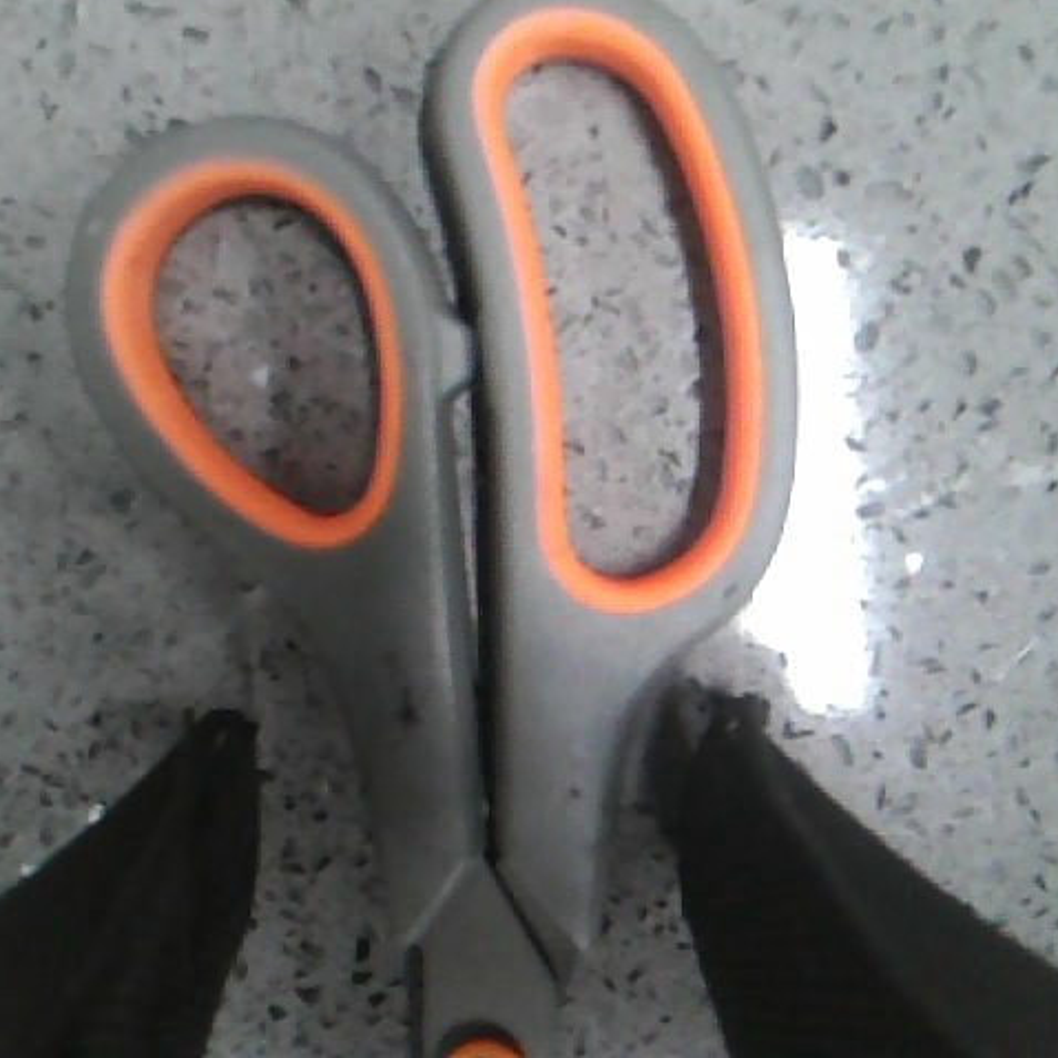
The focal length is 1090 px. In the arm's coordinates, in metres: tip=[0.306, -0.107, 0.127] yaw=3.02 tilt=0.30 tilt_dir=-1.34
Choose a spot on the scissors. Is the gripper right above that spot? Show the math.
Scissors: at (490, 848)
Spot straight below the gripper: (480, 772)
Offset right in the image ≈ 0.002 m
Offset up in the image ≈ -0.009 m
Image right, in the arm's axes = (cos(yaw), sin(yaw)) = (cos(3.02), sin(3.02)) = (-0.993, 0.121)
Image up, in the arm's axes = (-sin(yaw), cos(yaw)) = (-0.121, -0.993)
Move = offset right × image right + offset up × image up = 0.002 × (-0.993, 0.121) + (-0.009) × (-0.121, -0.993) = (-0.001, 0.009) m
Goal = tip + move = (0.306, -0.107) + (-0.001, 0.009) = (0.305, -0.098) m
Length of the move = √((-0.001)² + 0.009²) = 0.009 m
Lined up (within 0.02 m)? 0.009 < 0.02, so yes
